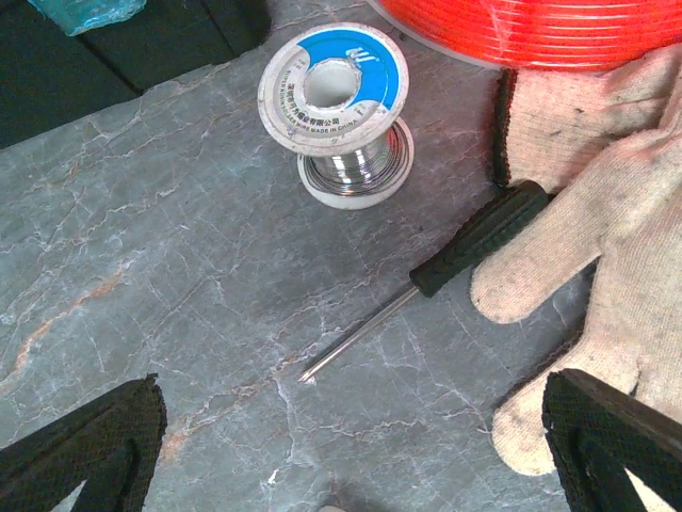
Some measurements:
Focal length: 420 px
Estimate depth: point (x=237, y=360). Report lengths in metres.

That's 0.212 m.

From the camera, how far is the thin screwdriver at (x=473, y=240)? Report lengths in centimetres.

Close to 18.9 cm.

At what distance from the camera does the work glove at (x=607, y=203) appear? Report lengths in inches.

Close to 7.0 in.

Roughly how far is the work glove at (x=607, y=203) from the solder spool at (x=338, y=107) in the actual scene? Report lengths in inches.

4.8 in

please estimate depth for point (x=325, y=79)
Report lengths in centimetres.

Somewhere near 17.5 cm.

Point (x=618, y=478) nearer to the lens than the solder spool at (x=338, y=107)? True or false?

true

